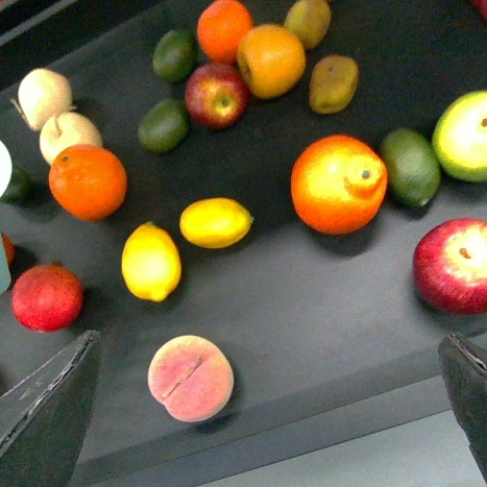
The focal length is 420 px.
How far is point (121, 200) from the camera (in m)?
0.524
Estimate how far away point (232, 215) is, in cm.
43.1
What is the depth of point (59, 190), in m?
0.483
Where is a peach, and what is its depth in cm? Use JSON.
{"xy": [191, 376], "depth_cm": 37.1}
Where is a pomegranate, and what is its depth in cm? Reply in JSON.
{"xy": [46, 298], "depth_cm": 45.4}
